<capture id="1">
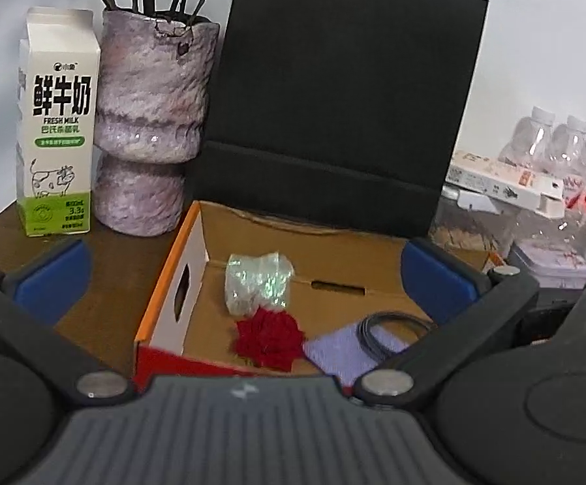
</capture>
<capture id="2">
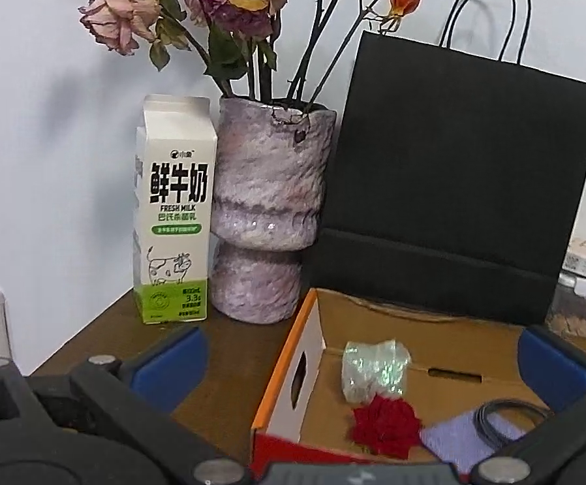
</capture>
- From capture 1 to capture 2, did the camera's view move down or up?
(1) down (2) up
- 2
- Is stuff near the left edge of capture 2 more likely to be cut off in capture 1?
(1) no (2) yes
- 2
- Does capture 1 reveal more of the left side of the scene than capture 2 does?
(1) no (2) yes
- 1
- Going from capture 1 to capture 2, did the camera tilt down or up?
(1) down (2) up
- 2
